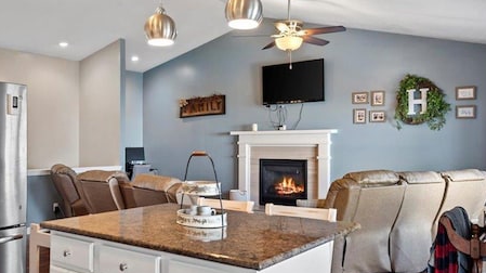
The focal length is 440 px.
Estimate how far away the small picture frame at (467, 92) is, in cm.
584.8
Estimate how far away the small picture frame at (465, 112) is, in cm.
585.0
